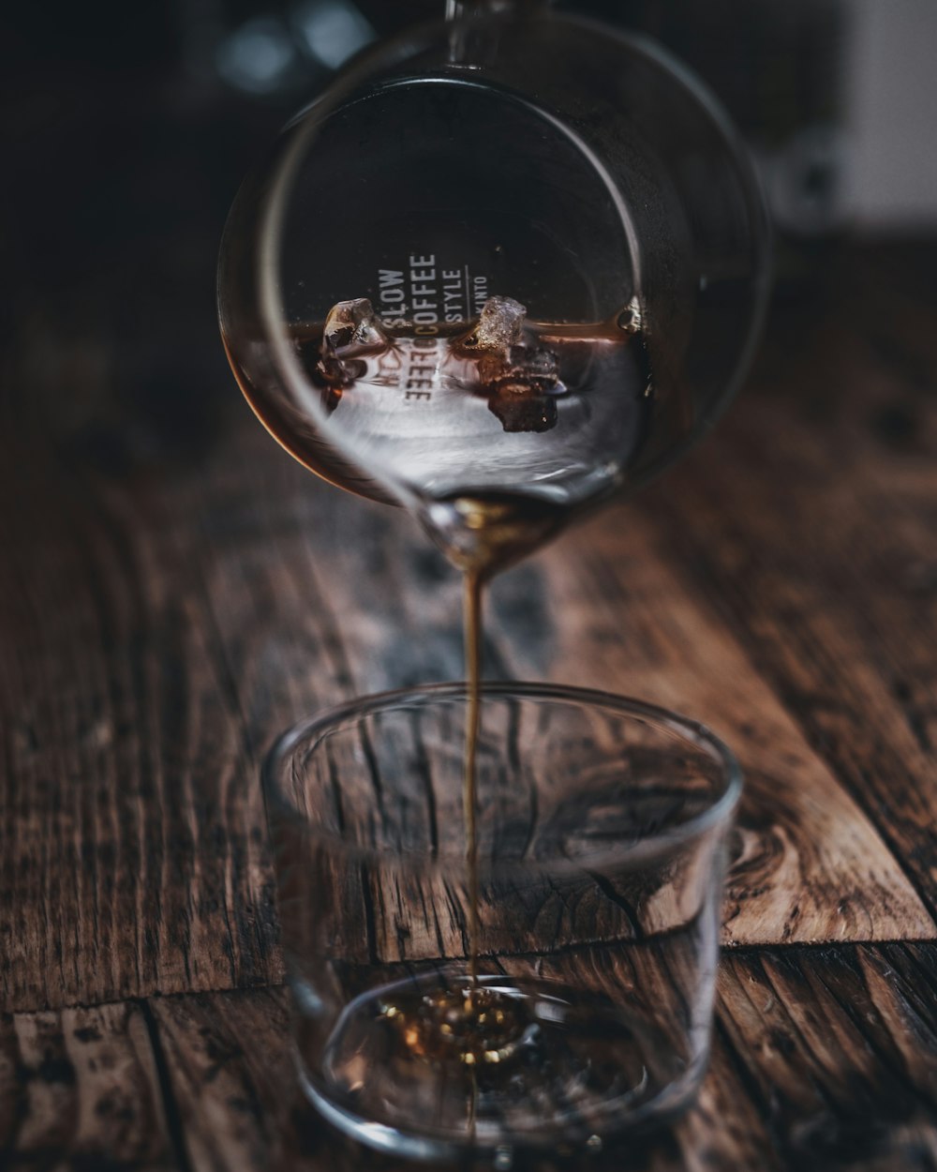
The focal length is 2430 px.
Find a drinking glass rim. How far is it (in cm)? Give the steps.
Position in the image: (532, 694)
Edge pixels: (275, 743), (739, 774)
Size in pixels = √((739 − 275)² + (774 − 743)²) = 465 px
True size ≈ 9.1 cm
Distance = focal length × true size ÷ size in pixels = 2430 × 9.1 ÷ 465 = 47.6 cm
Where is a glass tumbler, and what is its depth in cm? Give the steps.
Position in the image: (542, 915)
Edge pixels: (462, 1154), (528, 687)
Size in pixels = √((528 − 462)² + (1154 − 687)²) = 472 px
True size ≈ 8.9 cm
Distance = focal length × true size ÷ size in pixels = 2430 × 8.9 ÷ 472 = 45.8 cm
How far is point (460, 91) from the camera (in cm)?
45.3
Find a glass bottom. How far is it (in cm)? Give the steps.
Position in the image: (492, 1068)
Edge pixels: (303, 1064), (699, 1072)
Size in pixels = √((699 − 303)² + (1072 − 1064)²) = 396 px
True size ≈ 7.4 cm
Distance = focal length × true size ÷ size in pixels = 2430 × 7.4 ÷ 396 = 45.4 cm
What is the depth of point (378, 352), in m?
0.450
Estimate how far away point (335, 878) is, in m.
0.434
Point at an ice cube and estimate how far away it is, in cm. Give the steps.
Position in the image: (521, 370)
Edge pixels: (478, 368), (557, 373)
Size in pixels = √((557 − 478)² + (373 − 368)²) = 79 px
True size ≈ 1.5 cm
Distance = focal length × true size ÷ size in pixels = 2430 × 1.5 ÷ 79 = 46.1 cm
